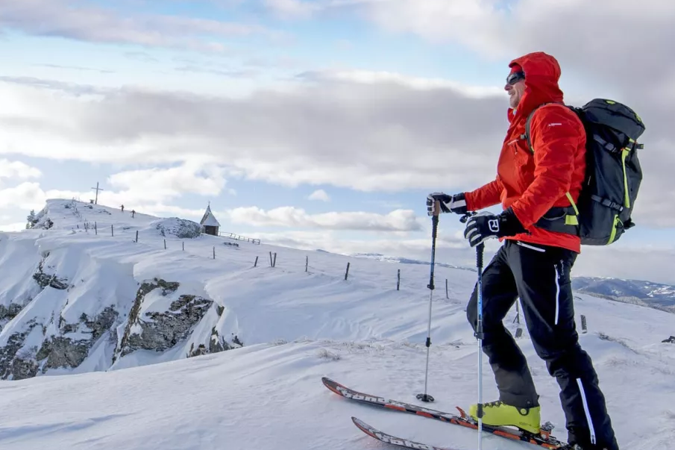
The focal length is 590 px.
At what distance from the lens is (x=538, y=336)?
4200 mm

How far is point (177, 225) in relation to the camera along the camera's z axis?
52.7m

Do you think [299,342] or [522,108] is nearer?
[522,108]

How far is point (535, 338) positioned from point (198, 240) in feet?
156

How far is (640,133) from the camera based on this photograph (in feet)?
13.7

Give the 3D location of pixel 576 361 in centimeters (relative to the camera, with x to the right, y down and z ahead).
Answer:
(157, 89, 412)

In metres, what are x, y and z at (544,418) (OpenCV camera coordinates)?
(1.83, 1.71, 5.57)

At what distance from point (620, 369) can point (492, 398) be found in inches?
70.9

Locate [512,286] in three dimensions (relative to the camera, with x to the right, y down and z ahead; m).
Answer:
(1.33, 0.46, 4.66)

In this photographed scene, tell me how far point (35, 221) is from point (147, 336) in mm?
38358

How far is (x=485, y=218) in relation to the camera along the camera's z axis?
13.7 ft

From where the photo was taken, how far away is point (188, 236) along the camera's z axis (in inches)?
2003

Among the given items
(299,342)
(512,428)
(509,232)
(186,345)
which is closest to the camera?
(509,232)

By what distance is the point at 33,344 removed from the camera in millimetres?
38347

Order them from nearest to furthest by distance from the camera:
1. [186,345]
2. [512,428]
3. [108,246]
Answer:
[512,428] → [186,345] → [108,246]

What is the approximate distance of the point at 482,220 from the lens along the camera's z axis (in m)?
4.17

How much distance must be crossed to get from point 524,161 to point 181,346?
2600 centimetres

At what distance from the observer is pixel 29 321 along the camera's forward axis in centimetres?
3914

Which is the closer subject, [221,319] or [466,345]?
[466,345]

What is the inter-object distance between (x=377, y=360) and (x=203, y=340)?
18893 mm

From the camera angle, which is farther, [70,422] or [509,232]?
[70,422]

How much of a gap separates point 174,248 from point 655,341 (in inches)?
1238

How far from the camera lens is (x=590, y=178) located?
4.26 m
